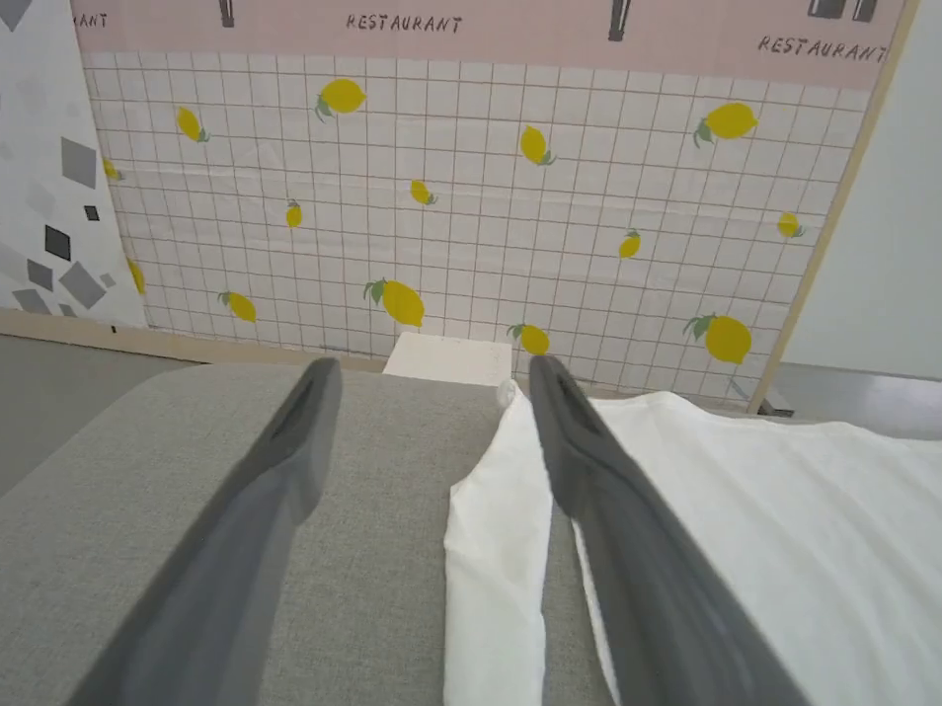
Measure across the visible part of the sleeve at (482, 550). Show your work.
Real size ≈ 5.6 cm
Edge pixels: (444, 549), (547, 553)
Size in the image = √((547 - 444)² + (553 - 549)²) = 103 px
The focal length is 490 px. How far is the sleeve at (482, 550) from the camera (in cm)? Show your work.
Distance = focal length × real size / size in the image = 490 × 5.6 / 103 = 26.6 cm
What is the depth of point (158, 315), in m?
1.073
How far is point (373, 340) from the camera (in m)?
0.999
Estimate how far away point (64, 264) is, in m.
1.046
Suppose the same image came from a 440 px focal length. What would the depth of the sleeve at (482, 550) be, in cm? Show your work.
Distance = focal length × real size / size in the image = 440 × 5.6 / 103 = 23.9 cm
